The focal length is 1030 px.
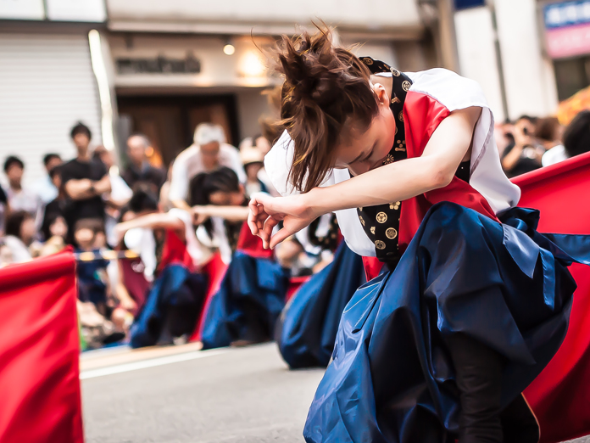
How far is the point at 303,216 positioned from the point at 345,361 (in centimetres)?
53

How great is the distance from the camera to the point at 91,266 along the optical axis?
9802mm

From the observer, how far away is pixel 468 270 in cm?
274

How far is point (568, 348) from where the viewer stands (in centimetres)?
321

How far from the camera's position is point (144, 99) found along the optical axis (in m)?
15.7

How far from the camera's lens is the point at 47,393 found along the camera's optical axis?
8.32 ft

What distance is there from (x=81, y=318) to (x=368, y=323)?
23.2ft

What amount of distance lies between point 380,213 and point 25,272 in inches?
40.6

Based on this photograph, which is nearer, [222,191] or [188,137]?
[222,191]

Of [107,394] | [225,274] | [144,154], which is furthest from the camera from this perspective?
[144,154]

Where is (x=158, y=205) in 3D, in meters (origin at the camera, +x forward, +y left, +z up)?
(9.56, 1.25, 0.15)

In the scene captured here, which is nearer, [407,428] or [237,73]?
[407,428]

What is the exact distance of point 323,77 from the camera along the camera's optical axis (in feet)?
8.84

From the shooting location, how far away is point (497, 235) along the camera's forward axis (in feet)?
9.30

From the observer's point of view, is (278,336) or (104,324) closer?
(278,336)

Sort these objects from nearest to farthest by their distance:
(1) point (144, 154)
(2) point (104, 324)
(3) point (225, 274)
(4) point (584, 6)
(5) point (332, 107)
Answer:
(5) point (332, 107)
(3) point (225, 274)
(2) point (104, 324)
(1) point (144, 154)
(4) point (584, 6)

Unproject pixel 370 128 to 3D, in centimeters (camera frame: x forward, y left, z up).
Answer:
(279, -21, 25)

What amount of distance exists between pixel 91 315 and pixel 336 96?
737cm

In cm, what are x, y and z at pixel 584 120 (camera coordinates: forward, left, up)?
(500, -141, 49)

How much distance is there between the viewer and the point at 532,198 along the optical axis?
3547 mm

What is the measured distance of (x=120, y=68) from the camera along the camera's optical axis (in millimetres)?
14623

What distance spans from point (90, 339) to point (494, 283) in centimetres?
732

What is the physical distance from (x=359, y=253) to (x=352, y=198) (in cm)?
60
